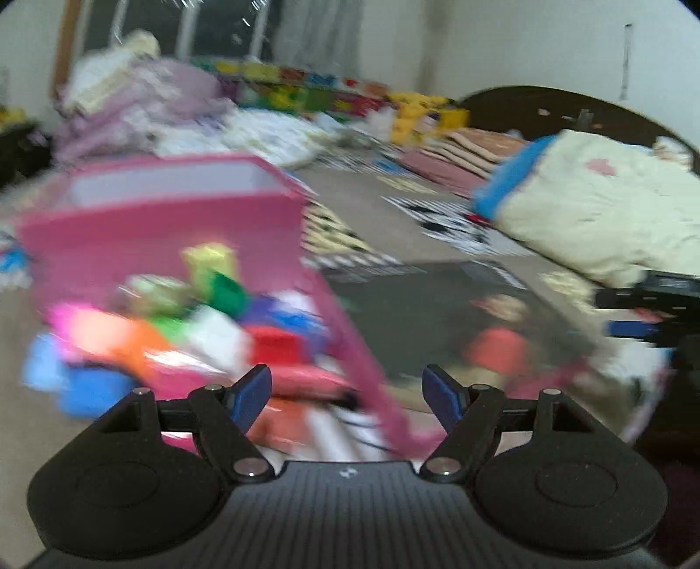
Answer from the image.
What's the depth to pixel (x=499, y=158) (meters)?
~0.922 meters.

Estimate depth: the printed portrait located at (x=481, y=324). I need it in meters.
~0.292 meters.

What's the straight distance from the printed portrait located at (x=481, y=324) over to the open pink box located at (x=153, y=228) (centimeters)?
~30.3 centimeters.

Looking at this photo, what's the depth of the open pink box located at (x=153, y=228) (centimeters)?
~22.8 centimeters.

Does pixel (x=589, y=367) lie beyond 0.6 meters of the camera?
No.

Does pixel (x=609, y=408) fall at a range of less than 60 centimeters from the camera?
Yes.

